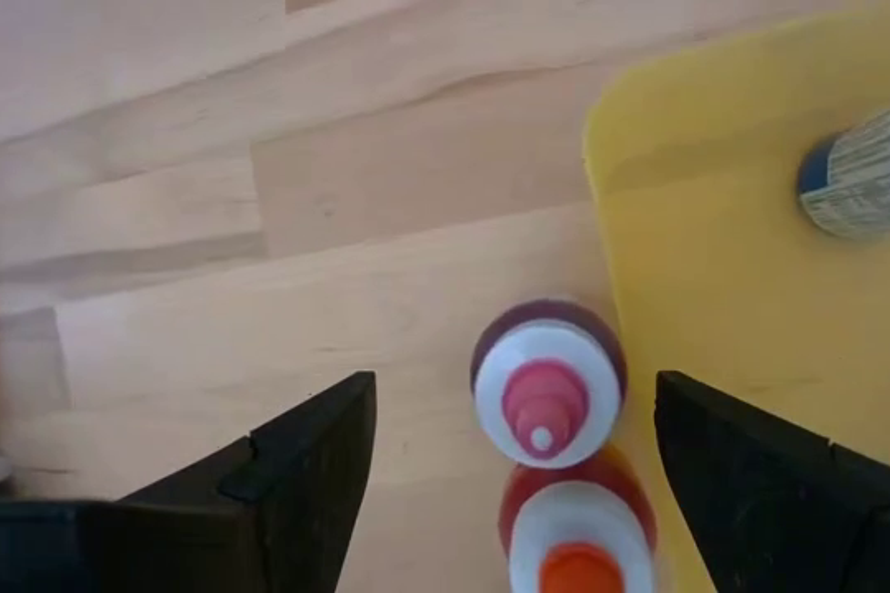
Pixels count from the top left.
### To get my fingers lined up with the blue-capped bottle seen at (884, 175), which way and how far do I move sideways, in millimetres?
Right by 95 millimetres

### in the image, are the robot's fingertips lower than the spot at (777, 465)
No

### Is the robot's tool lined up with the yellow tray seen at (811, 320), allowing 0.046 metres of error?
No

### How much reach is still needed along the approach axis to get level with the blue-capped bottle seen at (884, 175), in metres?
Around 0.034 metres

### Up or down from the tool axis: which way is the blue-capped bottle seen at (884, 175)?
Up

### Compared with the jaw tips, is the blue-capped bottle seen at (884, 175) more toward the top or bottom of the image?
Top

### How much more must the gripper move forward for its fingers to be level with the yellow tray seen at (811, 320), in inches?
Around 2.8 inches

